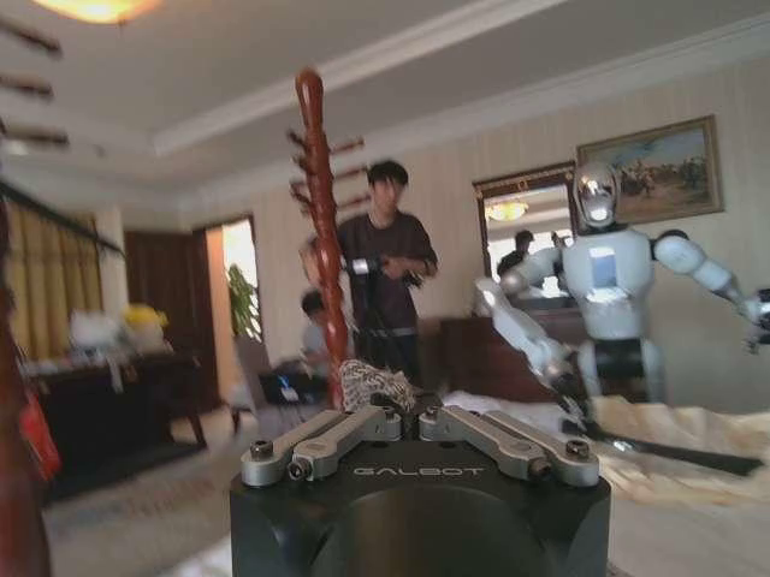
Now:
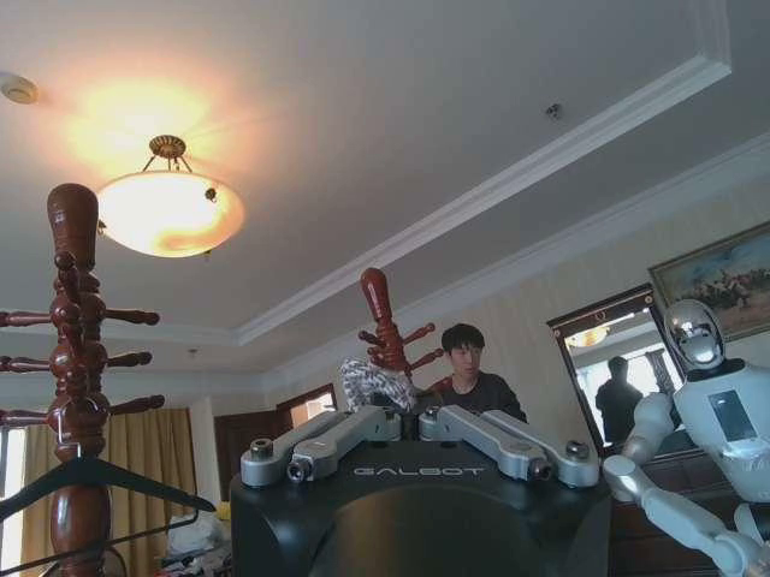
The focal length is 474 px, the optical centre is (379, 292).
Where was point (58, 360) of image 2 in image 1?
out of view
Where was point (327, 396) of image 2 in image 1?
[245, 224]
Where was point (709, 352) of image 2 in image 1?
[603, 212]
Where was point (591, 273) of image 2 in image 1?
[524, 141]
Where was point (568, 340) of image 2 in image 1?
[488, 209]
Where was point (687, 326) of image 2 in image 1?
[593, 185]
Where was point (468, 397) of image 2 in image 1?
[385, 232]
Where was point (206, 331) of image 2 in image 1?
[117, 130]
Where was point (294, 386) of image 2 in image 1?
[212, 209]
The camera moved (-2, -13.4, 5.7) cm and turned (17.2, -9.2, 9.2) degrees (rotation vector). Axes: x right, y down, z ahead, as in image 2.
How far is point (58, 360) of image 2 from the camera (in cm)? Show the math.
In image 1: out of view, so can't triangulate
Depth ≈ 80.7 cm
